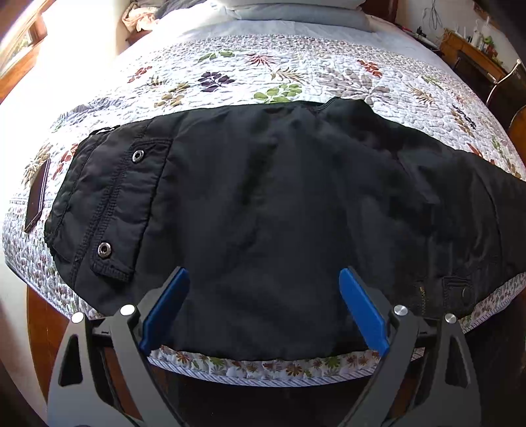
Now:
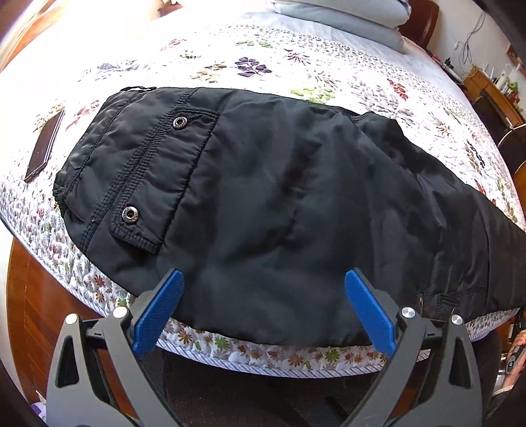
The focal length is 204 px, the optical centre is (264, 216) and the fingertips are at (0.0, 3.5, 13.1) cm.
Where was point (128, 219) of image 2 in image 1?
[103, 254]
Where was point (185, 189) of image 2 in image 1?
[149, 218]
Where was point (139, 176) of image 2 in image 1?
[109, 213]
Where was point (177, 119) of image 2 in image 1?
[135, 153]
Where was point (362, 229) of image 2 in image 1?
[337, 224]
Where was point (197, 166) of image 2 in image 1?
[157, 194]
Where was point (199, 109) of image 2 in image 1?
[153, 139]
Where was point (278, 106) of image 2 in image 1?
[229, 117]
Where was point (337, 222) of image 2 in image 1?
[304, 223]
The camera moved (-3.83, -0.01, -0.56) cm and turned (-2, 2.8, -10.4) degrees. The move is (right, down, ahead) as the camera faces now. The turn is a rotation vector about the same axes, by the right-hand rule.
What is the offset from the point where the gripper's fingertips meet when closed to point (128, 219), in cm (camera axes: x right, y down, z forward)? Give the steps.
In image 1: (103, 254)
Lens distortion: too large to triangulate
Depth ≈ 12.3 cm
Right of the camera ≈ -9.8 cm
Down from the camera ≈ 0.2 cm
Offset = (right, down, depth) - fingertips = (-9.8, 0.2, 12.3) - (0.0, 3.5, 13.1) = (-9.8, -3.3, -0.8) cm
Between the fingers? no
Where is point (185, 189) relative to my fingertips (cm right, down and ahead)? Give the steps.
In image 1: (149, 218)
Lens distortion: too large to triangulate
Depth ≈ 14.7 cm
Right of the camera ≈ -6.1 cm
Down from the camera ≈ -2.1 cm
Offset = (right, down, depth) - fingertips = (-6.1, -2.1, 14.7) - (0.0, 3.5, 13.1) = (-6.1, -5.6, 1.6) cm
Between the fingers? no
